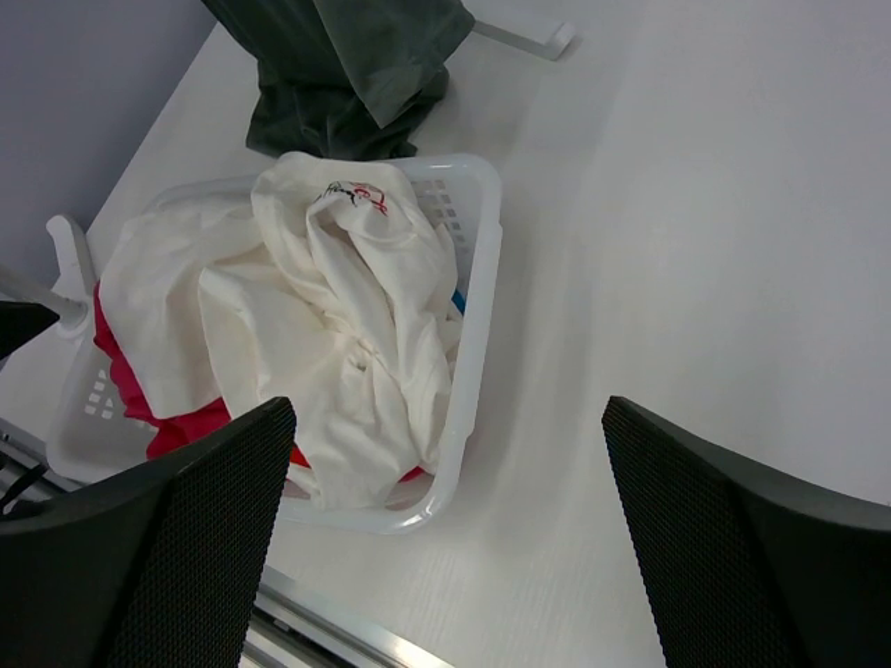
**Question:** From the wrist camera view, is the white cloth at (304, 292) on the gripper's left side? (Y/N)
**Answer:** Y

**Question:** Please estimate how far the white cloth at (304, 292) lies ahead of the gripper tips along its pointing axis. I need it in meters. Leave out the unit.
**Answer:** 0.178

